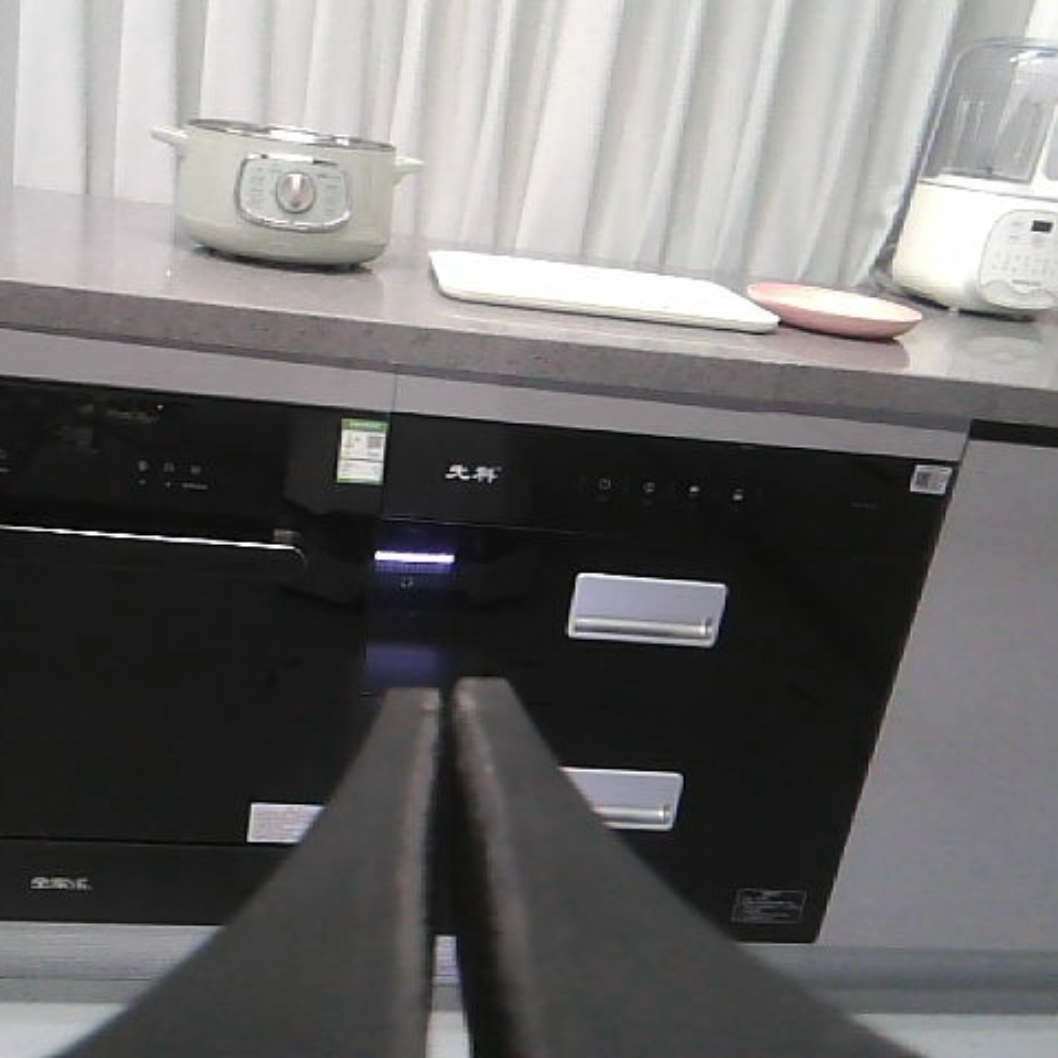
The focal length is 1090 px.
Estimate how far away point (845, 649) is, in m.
1.181
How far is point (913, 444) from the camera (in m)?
1.102
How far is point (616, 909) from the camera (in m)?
0.075
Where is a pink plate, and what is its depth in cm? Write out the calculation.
Pixel: (827, 309)
Opposite edges: (749, 294), (911, 327)
Size in pixels = sqrt((911 - 749)^2 + (327 - 294)^2) = 165 px
Physical size: about 17.8 cm
Depth = focal length * physical size / size in pixels = 1090 * 17.8 / 165 = 117.6 cm
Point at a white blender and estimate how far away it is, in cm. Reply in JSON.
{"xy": [988, 241], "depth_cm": 146.1}
